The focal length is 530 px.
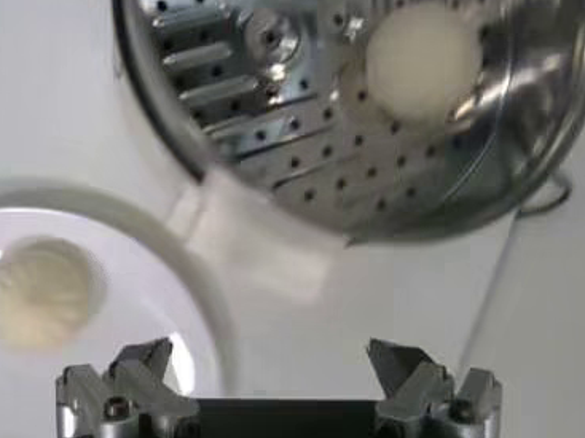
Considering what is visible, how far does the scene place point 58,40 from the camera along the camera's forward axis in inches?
16.89

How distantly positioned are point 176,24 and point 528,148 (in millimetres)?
226

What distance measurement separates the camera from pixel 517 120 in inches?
14.28

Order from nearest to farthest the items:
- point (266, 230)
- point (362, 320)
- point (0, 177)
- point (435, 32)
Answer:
point (266, 230) → point (435, 32) → point (0, 177) → point (362, 320)

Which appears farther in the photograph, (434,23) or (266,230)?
(434,23)

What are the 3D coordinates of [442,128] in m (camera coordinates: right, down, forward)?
(0.104, -0.063, 0.381)

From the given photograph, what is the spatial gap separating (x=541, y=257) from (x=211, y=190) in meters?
0.407

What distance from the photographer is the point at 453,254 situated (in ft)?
1.815

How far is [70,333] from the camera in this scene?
391 millimetres

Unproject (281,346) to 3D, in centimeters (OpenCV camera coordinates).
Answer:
(-1.1, 11.7, 48.4)

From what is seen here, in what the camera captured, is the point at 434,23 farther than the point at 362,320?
No

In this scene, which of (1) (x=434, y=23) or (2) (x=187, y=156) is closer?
(2) (x=187, y=156)

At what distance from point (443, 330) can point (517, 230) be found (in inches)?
5.41

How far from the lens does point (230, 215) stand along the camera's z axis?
27.2 centimetres

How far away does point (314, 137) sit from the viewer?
1.141 ft

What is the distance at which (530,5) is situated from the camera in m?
0.374

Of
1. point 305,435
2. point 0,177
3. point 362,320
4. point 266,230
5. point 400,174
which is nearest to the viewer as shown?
point 305,435

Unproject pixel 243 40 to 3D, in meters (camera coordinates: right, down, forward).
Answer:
(-0.032, -0.112, 0.332)

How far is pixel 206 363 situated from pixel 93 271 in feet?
0.399

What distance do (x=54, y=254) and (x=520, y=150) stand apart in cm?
33.8

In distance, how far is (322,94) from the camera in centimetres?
35.1

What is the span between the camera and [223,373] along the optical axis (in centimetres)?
46.4

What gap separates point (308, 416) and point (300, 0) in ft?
0.905
